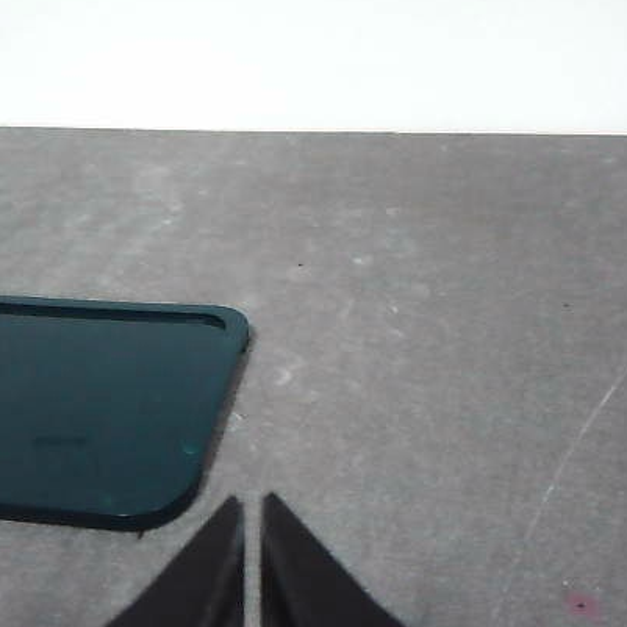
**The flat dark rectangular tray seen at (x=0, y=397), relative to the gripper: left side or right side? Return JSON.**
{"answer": "left"}

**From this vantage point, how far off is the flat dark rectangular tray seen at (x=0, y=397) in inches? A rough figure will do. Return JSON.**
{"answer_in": 14}

